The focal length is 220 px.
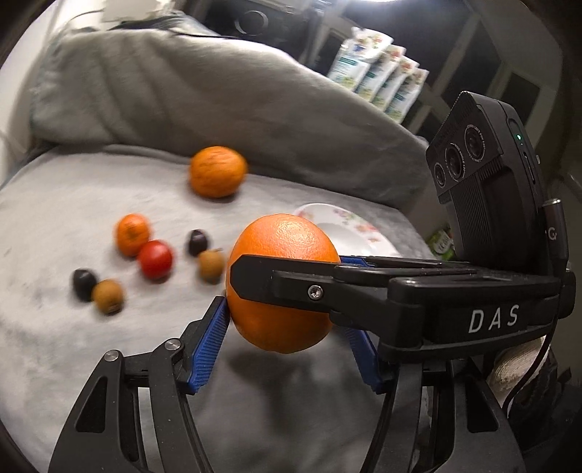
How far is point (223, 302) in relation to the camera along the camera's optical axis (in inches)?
4.38

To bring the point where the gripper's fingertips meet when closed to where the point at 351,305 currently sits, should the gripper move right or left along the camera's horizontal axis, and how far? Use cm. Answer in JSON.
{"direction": "right", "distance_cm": 1.9}

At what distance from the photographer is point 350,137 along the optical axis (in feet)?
1.158

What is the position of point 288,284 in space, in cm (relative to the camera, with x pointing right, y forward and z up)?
(0.1, 7.6, -1.5)

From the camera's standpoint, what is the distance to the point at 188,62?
0.193m

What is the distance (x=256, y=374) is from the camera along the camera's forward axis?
140 millimetres

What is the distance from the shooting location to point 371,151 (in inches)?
15.35

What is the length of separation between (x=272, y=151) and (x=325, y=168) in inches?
4.41

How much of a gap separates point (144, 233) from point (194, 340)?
12.7 centimetres

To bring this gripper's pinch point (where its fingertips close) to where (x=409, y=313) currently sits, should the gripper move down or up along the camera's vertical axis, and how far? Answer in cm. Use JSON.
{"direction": "up", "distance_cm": 1.8}

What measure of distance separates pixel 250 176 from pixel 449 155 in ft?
0.962

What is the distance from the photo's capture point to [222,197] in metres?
0.275

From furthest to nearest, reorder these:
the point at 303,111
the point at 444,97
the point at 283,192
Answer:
the point at 444,97, the point at 283,192, the point at 303,111

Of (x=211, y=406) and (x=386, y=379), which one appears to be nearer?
(x=386, y=379)

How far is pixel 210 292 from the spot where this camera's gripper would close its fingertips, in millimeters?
80

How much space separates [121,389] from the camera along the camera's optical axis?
48mm

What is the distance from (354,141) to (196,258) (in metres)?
0.328

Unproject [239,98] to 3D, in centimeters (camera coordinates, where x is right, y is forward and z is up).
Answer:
(-6.4, 25.1, 19.3)

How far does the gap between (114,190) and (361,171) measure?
42.7cm

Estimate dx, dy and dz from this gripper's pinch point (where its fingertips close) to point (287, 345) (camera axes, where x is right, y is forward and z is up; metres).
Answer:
(0.001, -0.028, -0.017)

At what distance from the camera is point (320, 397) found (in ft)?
0.465

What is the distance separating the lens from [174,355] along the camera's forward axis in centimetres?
6.8

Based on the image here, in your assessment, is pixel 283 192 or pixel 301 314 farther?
pixel 283 192

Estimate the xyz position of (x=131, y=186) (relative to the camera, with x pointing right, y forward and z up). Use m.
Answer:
(-0.188, 0.219, 0.068)

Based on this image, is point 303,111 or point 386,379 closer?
point 386,379

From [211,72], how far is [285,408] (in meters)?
0.358

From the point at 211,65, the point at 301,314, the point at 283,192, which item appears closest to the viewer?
the point at 301,314
